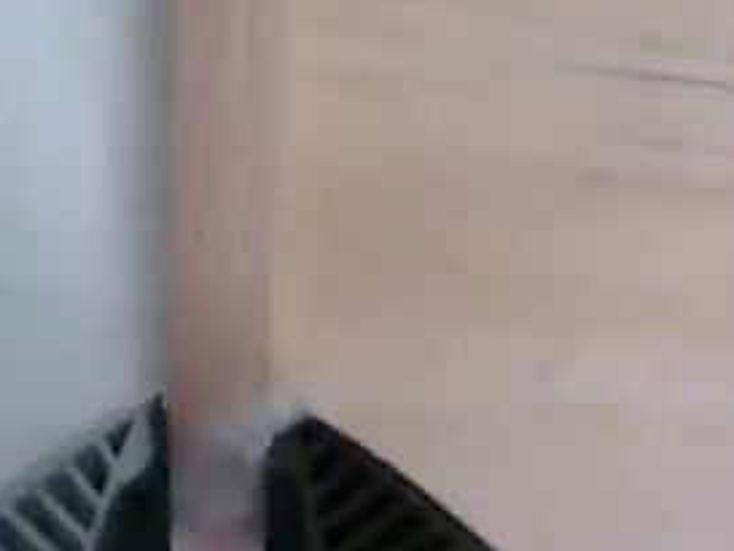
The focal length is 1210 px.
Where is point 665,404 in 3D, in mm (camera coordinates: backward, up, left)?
(-144, -15, -34)

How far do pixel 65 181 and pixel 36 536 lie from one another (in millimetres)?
46

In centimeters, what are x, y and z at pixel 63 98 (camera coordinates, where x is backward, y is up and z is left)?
(-13.1, 2.0, 3.3)

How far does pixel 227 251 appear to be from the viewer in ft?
0.428

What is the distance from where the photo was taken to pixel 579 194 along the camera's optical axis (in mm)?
135

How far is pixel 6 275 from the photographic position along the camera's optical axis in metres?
0.138

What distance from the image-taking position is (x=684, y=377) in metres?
0.143

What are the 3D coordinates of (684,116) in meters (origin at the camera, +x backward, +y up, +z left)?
(-0.132, 0.017, -0.033)

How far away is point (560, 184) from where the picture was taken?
135 mm

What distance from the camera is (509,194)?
0.135 m

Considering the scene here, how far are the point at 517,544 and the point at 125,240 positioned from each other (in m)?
0.057

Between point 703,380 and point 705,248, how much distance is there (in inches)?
0.62

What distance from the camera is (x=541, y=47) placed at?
0.421ft

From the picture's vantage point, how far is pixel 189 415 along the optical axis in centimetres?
13.1

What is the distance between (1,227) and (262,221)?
0.103ft

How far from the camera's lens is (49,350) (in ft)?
0.467
